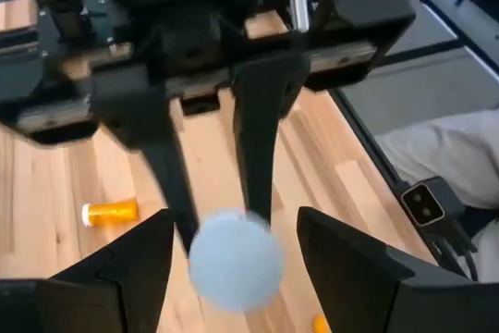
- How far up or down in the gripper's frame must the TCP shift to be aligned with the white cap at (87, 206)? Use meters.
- Down: 0.109 m.
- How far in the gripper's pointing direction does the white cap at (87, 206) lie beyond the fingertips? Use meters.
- 0.224 m.
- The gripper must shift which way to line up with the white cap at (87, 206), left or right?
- Left.
